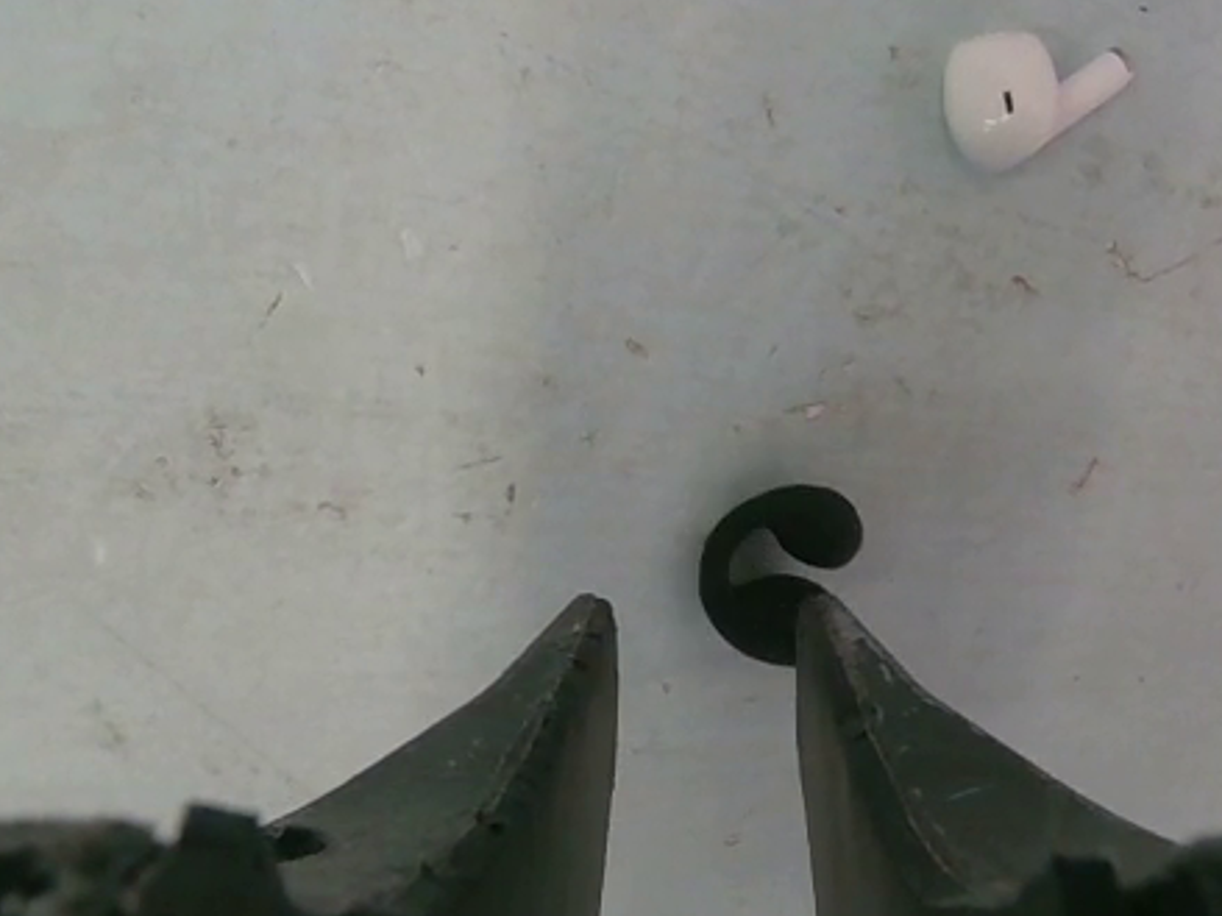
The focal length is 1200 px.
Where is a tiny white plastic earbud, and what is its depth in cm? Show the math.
Position in the image: (1011, 109)
Edge pixels: (993, 34), (1061, 132)
Span in the image = √((1061 - 993)² + (132 - 34)²) = 119 px
Actual span ≈ 1.6 cm
Distance from the camera = focal length · actual span / span in the image = 1200 · 1.6 / 119 = 16.1 cm
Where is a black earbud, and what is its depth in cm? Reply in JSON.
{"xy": [805, 516], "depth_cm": 18.0}
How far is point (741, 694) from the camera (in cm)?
19.0
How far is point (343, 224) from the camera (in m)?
0.143
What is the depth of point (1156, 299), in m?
0.195
